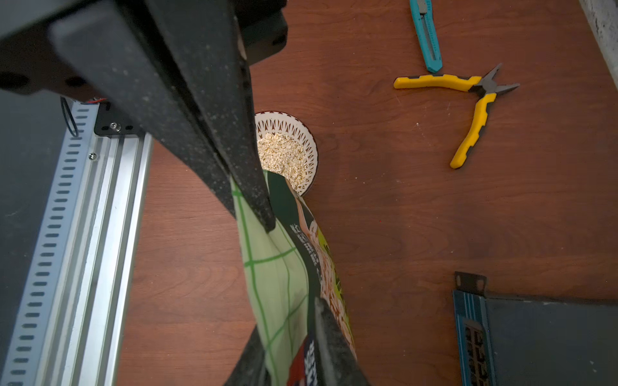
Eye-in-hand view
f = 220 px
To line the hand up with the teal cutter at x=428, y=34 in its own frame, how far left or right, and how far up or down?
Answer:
0.208 m right, then 0.142 m up
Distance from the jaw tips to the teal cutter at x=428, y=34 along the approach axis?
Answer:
0.357 m
